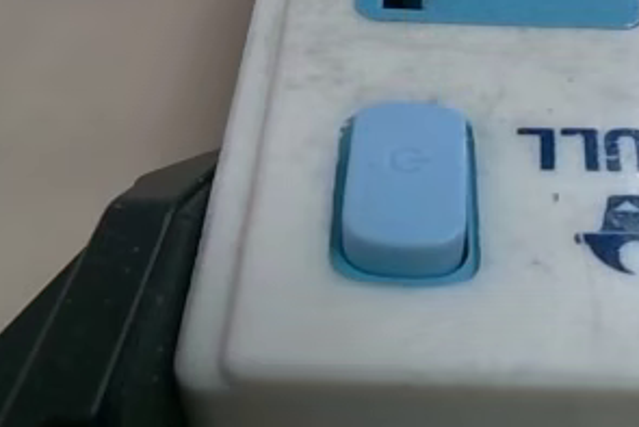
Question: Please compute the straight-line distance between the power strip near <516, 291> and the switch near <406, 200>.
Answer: 0.012 meters.

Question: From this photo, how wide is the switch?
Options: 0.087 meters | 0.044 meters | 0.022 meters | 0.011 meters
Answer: 0.011 meters

